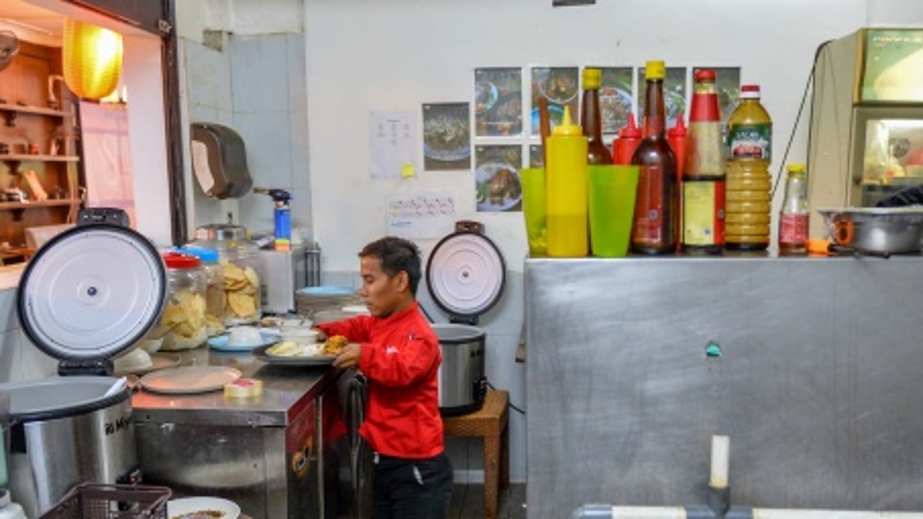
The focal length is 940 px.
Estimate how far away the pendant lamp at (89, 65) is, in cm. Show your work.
Opposite edges: (92, 23), (92, 101)
True size ≈ 30.9 cm
Size in pixels = 101 − 23 = 78 px
Depth = focal length × true size / size in pixels = 940 × 30.9 / 78 = 372.4 cm
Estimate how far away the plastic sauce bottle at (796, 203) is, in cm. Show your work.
Opposite edges: (794, 162), (794, 254)
True size ≈ 16.9 cm
Size in pixels = 254 − 162 = 92 px
Depth = focal length × true size / size in pixels = 940 × 16.9 / 92 = 172.7 cm
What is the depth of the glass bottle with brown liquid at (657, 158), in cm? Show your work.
Opposite edges: (660, 61), (654, 255)
True size ≈ 35.2 cm
Size in pixels = √((660 − 654)² + (255 − 61)²) = 194 px
Depth = focal length × true size / size in pixels = 940 × 35.2 / 194 = 170.6 cm
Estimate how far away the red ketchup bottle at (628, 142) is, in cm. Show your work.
Opposite edges: (633, 114), (614, 164)
True size ≈ 10.0 cm
Size in pixels = √((633 − 614)² + (164 − 114)²) = 53 px
Depth = focal length × true size / size in pixels = 940 × 10.0 / 53 = 177.4 cm
